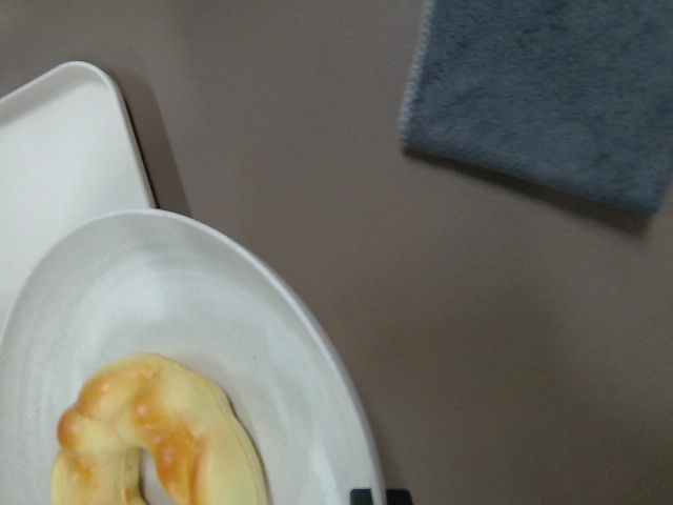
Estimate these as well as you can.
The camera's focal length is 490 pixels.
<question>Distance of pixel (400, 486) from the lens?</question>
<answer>26.0 cm</answer>
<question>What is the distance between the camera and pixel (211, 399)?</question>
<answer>19.1 cm</answer>
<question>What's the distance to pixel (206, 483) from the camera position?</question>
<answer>17.3 cm</answer>
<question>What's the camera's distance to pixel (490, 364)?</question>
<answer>24.6 cm</answer>
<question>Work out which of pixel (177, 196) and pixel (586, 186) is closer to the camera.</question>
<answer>Pixel (586, 186)</answer>
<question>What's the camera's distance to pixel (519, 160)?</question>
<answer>22.4 cm</answer>
